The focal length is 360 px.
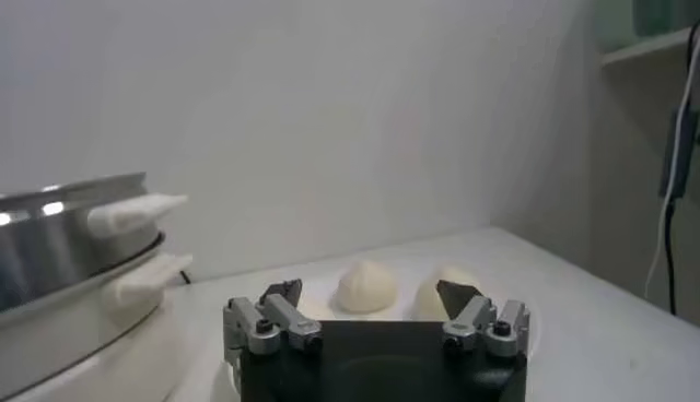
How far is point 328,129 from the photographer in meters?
0.609

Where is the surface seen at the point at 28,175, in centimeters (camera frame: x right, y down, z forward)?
(-52.1, -4.8, 57.7)

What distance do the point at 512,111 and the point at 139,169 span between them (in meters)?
0.644

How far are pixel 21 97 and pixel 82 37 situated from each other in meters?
0.134

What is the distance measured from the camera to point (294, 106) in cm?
59.4

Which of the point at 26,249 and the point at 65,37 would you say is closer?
the point at 26,249

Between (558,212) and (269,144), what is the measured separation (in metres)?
0.559

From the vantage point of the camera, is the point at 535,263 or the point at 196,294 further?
the point at 196,294

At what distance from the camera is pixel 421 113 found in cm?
62.1

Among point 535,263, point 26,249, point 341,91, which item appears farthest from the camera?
point 341,91

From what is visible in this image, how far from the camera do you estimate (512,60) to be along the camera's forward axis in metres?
0.617

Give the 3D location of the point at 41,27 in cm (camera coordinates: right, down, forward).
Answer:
(-46.8, -26.5, 54.0)

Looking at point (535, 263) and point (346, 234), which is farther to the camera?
point (346, 234)

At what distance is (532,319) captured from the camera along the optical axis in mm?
378

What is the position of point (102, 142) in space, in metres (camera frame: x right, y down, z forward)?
(-0.408, -0.102, 0.583)

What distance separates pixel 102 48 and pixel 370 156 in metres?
0.450

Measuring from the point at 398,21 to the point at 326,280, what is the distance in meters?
0.428

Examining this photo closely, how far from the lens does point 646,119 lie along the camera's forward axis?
2.218ft

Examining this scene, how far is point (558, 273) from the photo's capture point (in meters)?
0.462

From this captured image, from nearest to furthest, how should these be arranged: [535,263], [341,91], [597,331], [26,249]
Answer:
[26,249] → [597,331] → [535,263] → [341,91]

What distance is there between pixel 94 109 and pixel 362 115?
42.7 centimetres

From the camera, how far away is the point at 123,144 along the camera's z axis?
1.928ft

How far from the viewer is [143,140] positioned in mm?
590
